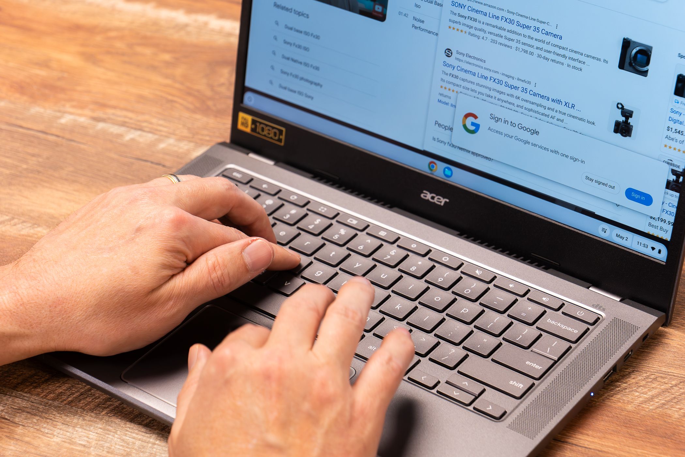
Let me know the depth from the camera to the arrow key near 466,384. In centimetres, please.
53.4
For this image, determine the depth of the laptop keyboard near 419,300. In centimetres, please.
58.3
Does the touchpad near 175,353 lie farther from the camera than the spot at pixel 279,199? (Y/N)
N.
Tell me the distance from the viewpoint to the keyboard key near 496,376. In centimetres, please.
53.9
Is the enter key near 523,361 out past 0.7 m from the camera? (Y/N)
N.
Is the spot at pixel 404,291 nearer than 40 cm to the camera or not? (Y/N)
N.
